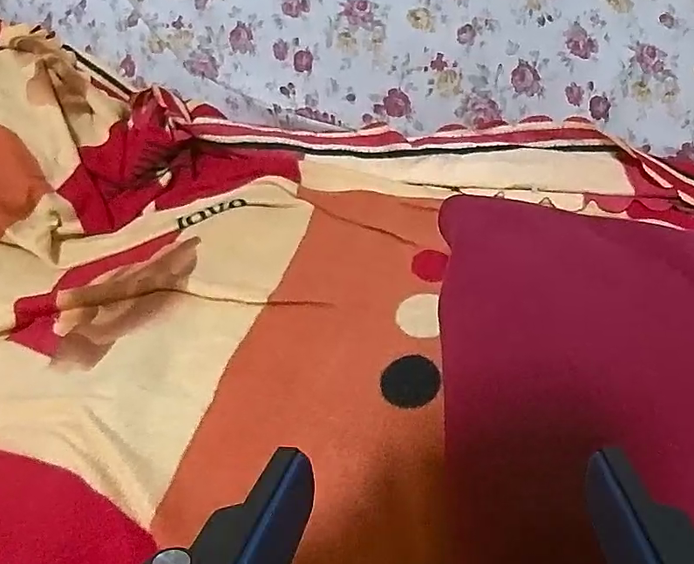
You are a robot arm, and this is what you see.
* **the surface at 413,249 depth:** 33.6 centimetres.
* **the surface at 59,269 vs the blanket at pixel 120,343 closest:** The blanket at pixel 120,343.
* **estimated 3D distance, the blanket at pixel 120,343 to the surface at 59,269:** 13.7 centimetres.
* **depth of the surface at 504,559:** 13.3 centimetres.
